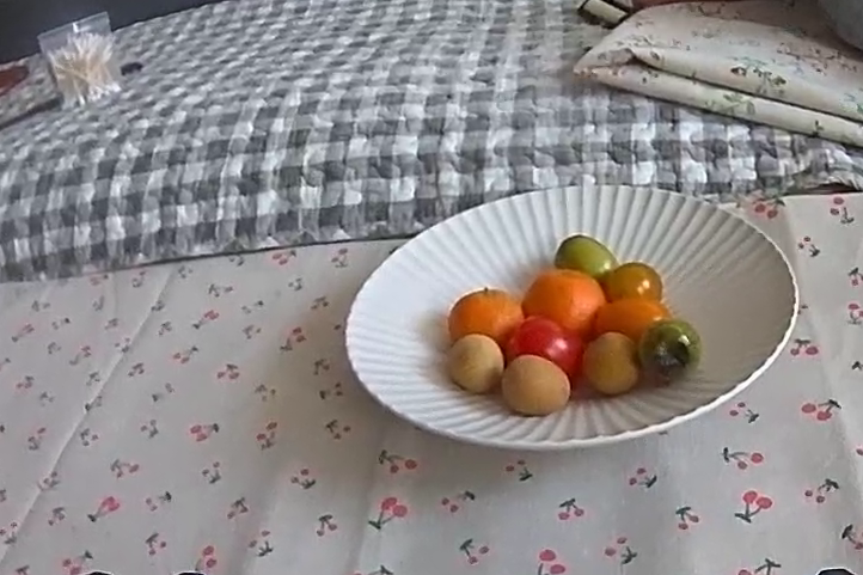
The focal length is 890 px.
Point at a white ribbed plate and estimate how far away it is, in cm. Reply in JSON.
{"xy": [729, 280], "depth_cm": 43.6}
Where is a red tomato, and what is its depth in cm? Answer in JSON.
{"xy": [537, 334], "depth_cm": 40.7}
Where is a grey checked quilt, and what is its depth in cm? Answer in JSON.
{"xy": [357, 108], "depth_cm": 60.3}
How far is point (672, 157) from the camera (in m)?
0.538
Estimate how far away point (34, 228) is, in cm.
60.6
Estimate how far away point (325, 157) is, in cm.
57.7
